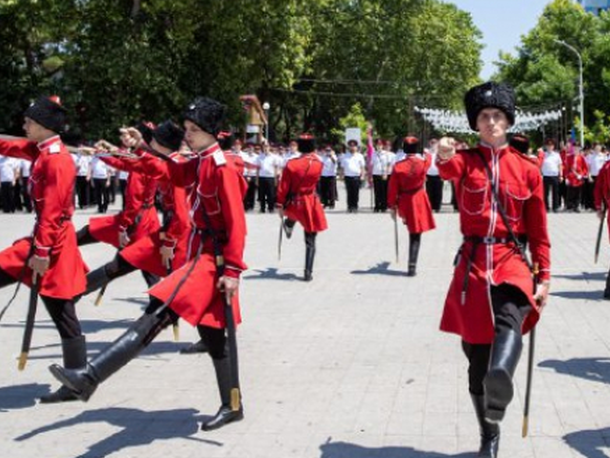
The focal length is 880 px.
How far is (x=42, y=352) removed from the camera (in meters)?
8.25

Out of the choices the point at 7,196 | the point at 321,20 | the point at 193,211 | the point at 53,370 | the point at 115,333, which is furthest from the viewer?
the point at 321,20

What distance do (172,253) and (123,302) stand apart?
3.17 metres

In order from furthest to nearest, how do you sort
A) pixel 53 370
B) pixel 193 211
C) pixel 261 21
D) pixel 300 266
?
pixel 261 21, pixel 300 266, pixel 193 211, pixel 53 370

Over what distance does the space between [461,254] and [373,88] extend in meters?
55.2

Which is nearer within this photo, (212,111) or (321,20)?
(212,111)

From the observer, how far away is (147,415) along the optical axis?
629 cm

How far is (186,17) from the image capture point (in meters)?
32.5

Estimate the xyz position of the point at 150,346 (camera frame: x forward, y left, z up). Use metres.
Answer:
(8.45, 1.41, -1.08)

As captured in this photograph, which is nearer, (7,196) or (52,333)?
(52,333)

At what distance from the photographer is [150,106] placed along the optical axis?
35.0 meters

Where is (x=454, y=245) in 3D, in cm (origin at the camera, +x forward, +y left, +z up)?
(1651, -281, -31)

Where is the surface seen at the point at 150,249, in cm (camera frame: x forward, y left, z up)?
(802, 135, -17)

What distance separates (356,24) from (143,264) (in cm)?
4937

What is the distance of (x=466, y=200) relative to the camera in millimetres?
4928

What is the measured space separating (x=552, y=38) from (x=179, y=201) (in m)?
59.1

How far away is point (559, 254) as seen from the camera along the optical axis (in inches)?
574

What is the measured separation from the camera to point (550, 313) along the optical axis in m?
9.58

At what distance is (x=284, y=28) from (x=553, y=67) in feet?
109

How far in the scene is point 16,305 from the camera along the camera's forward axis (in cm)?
1107

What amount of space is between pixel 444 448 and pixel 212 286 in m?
1.75

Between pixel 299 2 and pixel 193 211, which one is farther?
pixel 299 2

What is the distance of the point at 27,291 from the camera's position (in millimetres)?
13094
